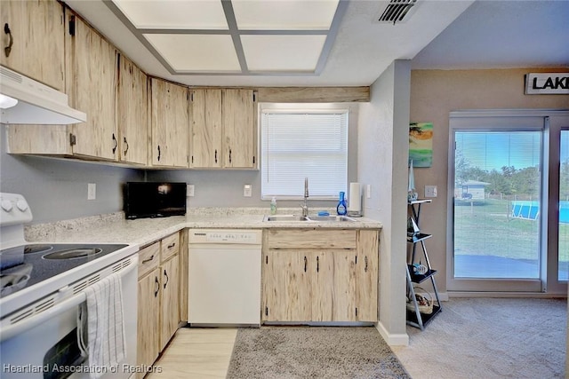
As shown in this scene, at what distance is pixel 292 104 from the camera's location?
290 cm

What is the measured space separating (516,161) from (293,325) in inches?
120

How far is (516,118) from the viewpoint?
2.87 metres

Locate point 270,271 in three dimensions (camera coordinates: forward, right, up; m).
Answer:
(2.26, -0.12, -0.72)

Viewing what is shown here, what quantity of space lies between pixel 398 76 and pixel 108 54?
7.02ft

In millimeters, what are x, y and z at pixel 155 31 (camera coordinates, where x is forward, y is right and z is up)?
(1648, -833, 1020)

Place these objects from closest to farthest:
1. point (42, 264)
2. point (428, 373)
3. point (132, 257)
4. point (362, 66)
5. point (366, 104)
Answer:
point (42, 264), point (132, 257), point (428, 373), point (362, 66), point (366, 104)

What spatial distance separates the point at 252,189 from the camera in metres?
2.89

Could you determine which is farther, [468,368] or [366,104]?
[366,104]

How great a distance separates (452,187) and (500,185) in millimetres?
583

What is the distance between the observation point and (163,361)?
185cm

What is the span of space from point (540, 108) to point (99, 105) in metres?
4.24

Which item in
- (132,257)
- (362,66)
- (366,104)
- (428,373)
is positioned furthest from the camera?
(366,104)

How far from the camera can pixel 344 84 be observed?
251 centimetres

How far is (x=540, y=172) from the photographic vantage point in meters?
2.89

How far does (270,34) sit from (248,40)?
176 millimetres

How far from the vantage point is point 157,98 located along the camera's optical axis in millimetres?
2367

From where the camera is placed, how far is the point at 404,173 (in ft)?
6.81

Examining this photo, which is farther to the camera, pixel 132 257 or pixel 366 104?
pixel 366 104

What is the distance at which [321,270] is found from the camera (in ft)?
7.41

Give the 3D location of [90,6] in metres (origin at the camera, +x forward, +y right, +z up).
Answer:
(1.42, -1.08, 1.02)

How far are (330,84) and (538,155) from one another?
2537mm

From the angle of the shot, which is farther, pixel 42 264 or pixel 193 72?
pixel 193 72
